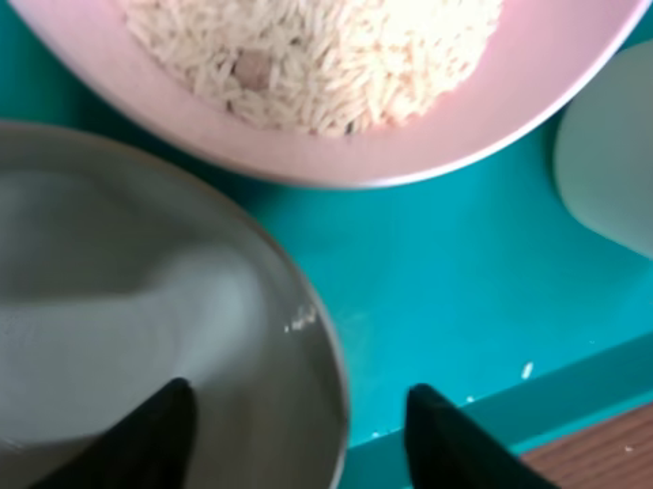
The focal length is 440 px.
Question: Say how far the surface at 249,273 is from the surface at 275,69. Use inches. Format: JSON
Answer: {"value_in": 2.0}

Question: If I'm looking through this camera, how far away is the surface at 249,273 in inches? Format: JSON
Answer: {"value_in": 4.5}

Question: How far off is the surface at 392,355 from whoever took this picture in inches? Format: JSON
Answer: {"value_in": 5.9}

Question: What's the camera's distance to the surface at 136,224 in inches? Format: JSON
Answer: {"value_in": 4.2}

